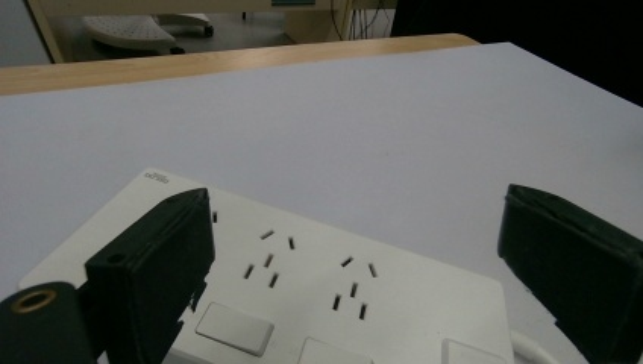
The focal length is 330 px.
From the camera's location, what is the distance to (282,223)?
0.593 ft

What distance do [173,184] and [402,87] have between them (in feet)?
0.94

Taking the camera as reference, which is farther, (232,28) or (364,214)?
(232,28)

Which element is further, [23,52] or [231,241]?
[23,52]

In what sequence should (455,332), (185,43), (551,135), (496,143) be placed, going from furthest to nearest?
(185,43) > (551,135) > (496,143) > (455,332)

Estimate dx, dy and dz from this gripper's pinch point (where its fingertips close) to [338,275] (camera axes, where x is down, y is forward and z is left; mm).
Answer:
(38, 49, 1)

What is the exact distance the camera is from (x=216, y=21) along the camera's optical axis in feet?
7.16

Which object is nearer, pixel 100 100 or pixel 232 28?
pixel 100 100

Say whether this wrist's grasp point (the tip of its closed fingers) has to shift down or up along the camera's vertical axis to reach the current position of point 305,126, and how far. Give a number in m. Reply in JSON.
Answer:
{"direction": "up", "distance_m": 0.057}

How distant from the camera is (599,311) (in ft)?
0.21

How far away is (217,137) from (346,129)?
0.11 metres

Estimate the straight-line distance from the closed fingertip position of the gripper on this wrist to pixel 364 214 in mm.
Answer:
118

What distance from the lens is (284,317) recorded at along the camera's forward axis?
143mm

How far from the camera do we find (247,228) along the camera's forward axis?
175 millimetres

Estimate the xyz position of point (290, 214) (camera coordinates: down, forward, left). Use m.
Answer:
(0.018, 0.186, 0.018)

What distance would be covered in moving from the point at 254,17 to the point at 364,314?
257.4 centimetres

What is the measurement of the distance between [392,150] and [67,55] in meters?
1.53

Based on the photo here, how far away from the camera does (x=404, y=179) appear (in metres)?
0.26

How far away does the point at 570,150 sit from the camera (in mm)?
335

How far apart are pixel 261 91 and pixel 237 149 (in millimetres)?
94

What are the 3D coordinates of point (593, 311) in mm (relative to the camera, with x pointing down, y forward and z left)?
(26, 67, -56)

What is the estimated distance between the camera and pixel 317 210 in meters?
0.23

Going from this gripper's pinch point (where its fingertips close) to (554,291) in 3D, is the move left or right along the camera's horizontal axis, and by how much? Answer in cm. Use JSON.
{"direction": "right", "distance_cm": 4.4}

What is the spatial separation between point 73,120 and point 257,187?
6.26 inches

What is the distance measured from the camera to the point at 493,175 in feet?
0.94

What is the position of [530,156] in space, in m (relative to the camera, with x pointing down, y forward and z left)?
(-0.025, 0.315, -0.201)

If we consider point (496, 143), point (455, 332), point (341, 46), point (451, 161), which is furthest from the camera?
point (341, 46)
